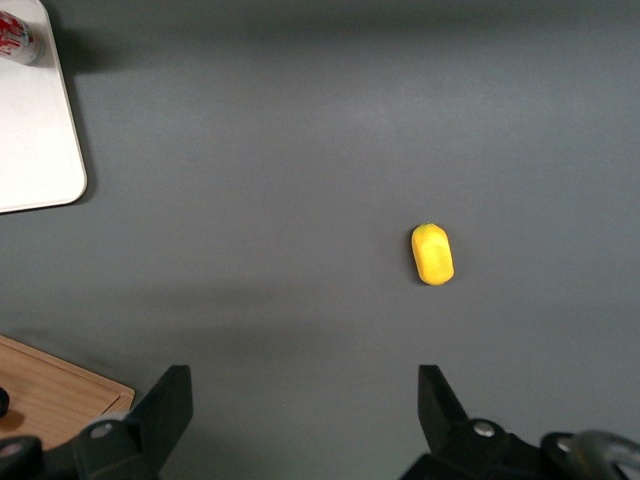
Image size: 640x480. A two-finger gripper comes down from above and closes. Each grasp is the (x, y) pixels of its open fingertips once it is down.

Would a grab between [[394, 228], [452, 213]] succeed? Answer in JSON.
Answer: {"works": false, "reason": "slips"}

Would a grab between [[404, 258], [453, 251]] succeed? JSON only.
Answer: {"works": true}

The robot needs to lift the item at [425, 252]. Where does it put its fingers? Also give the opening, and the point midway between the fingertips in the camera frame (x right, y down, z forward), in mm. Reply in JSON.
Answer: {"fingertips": [[405, 257], [452, 247]], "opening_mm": 64, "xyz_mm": [140, 16, 516]}

